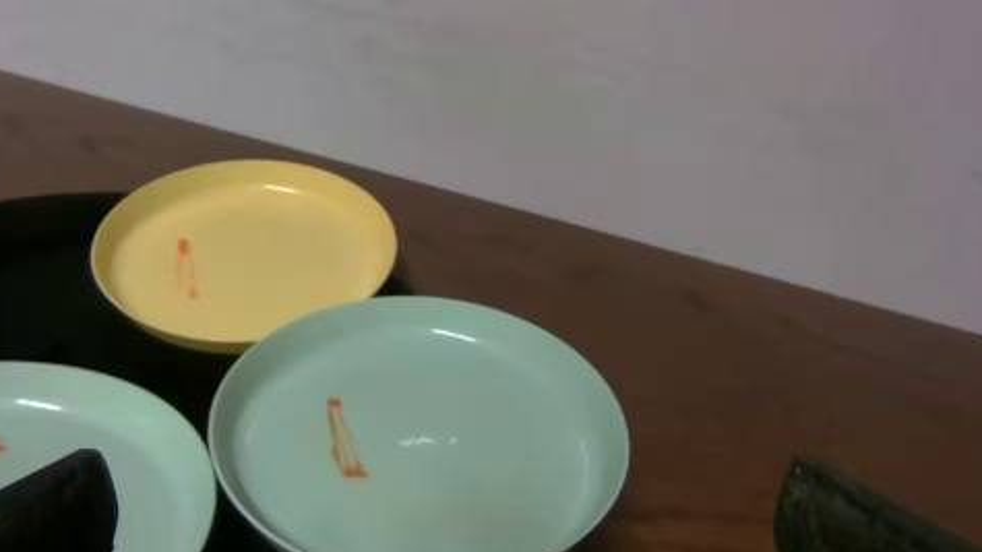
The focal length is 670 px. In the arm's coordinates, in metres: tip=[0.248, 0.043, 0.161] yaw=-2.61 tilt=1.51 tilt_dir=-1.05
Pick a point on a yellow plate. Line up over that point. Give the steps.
Yellow plate: at (247, 242)
Where the gripper would land: below the image
Offset right in the image: about -0.110 m
Offset up in the image: about 0.327 m
Image right, in the arm's axes = (cos(yaw), sin(yaw)) = (cos(-2.61), sin(-2.61)) = (-0.862, -0.507)
Image up, in the arm's axes = (-sin(yaw), cos(yaw)) = (0.507, -0.862)
Move = offset right * image right + offset up * image up = -0.110 * (-0.862, -0.507) + 0.327 * (0.507, -0.862) = (0.261, -0.226) m
Target = tip + move = (0.248, 0.043) + (0.261, -0.226) = (0.509, -0.183) m
Distance to move = sqrt(0.261^2 + (-0.226)^2) = 0.345 m
Lined up to begin with (within 0.02 m)? 0.345 >= 0.02, so no
